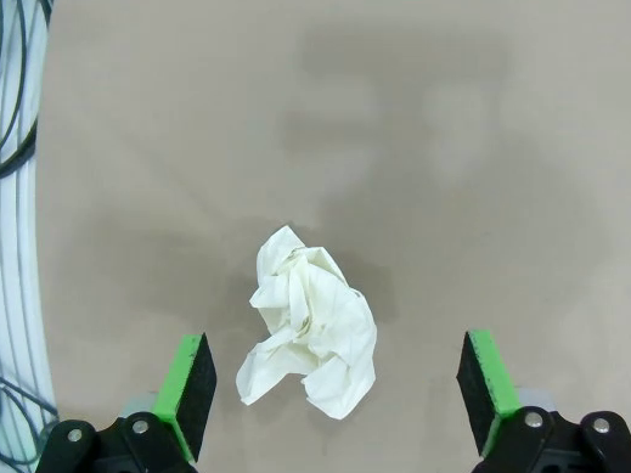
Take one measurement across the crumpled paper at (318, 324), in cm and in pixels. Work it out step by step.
Physical size ~ 4.2 cm
Endpoints: (259, 314), (375, 334)
Size in pixels = sqrt((375 - 259)**2 + (334 - 314)**2) = 118 px
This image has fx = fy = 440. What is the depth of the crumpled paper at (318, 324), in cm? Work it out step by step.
Distance from the camera = focal length * physical size / size in pixels = 440 * 4.2 / 118 = 15.7 cm
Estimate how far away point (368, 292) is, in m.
0.175
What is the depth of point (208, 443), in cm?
19.5
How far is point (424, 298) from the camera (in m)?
0.174
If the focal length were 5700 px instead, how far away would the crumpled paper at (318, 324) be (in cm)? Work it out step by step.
Distance from the camera = focal length * physical size / size in pixels = 5700 * 4.2 / 118 = 202.9 cm
